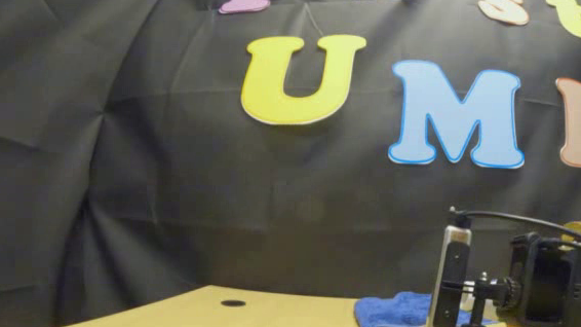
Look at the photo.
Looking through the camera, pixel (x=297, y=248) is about 81.5 centimeters away.
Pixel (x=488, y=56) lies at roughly 80.5 centimeters from the camera.
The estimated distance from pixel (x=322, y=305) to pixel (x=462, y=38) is 92.5 centimeters.
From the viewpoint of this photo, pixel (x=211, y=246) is 86.8 centimeters away.
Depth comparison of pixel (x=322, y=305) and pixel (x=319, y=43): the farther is pixel (x=319, y=43).
